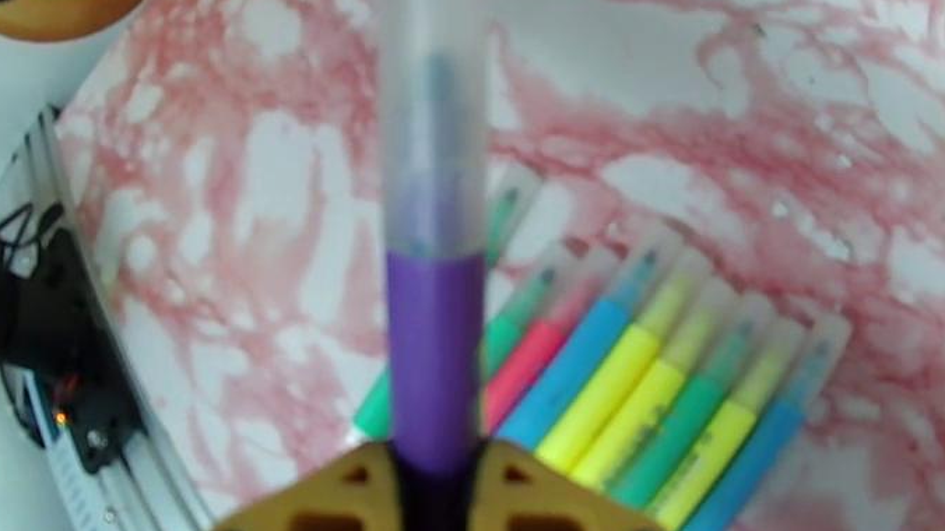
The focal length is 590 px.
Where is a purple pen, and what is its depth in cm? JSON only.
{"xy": [432, 28], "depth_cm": 7.1}
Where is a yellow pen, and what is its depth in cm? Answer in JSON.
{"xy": [625, 364], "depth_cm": 19.4}
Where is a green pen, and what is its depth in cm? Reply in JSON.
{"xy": [699, 400], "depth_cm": 17.8}
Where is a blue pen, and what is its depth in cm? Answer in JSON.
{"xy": [784, 414], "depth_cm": 16.3}
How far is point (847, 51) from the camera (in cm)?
20.9
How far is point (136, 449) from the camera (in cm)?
28.5
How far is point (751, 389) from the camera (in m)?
0.172
